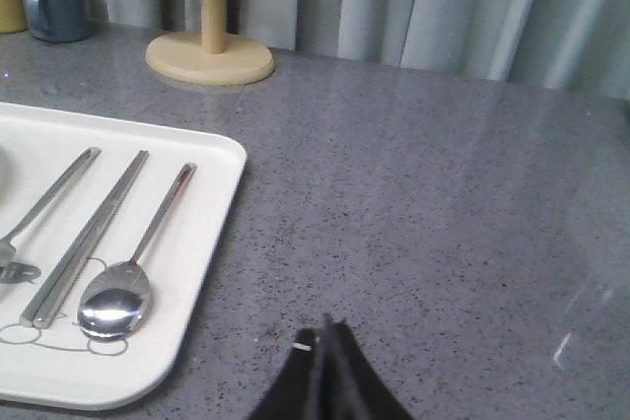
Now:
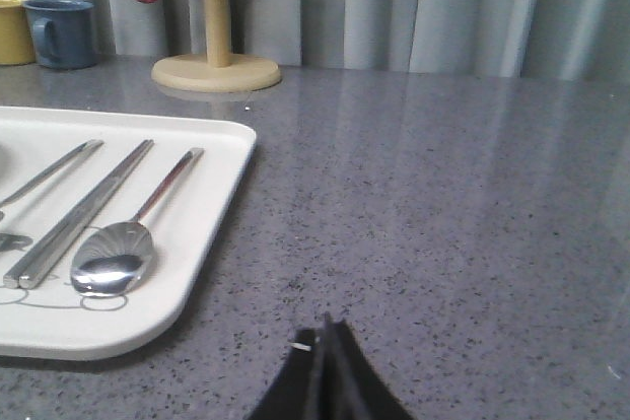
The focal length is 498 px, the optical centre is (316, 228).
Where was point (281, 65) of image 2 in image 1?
[275, 49]
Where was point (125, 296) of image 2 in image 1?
[125, 340]
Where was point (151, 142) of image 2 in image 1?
[146, 153]
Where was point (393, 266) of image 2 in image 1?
[358, 315]
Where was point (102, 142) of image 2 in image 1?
[100, 150]
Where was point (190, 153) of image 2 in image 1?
[183, 171]
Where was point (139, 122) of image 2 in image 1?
[135, 128]
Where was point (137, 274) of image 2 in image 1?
[136, 315]
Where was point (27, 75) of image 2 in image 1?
[20, 48]
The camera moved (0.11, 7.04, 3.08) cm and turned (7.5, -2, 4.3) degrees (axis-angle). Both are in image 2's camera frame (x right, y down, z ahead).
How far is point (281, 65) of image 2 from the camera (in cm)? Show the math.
In image 1: (275, 49)
Lens distortion: small
Corrected for the turn = (275, 49) rotated by (-7.5, 2, -4.3) degrees = (283, 123)
Disparity in y = 123 - 65 = 58 px
Pixels from centre = 123 - 228 = -105 px
Depth = (focal length × move down - pixels from centre × move ahead) / disparity = (498 × 7.04 - (-105) × 3.08) / 58 = (3505.92 - (-323.4)) / 58 = 3829.32 / 58 = 66.0 cm
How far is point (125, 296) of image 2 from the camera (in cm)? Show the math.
In image 1: (125, 340)
Lens distortion: small
Corrected for the turn = (125, 340) rotated by (-7.5, 2, -4.3) degrees = (149, 423)
Disparity in y = 423 - 296 = 127 px
Pixels from centre = 423 - 228 = 195 px
Depth = (focal length × move down - pixels from centre × move ahead) / disparity = (498 × 7.04 - 195 × 3.08) / 127 = (3505.92 - 600.6) / 127 = 2905.32 / 127 = 22.9 cm
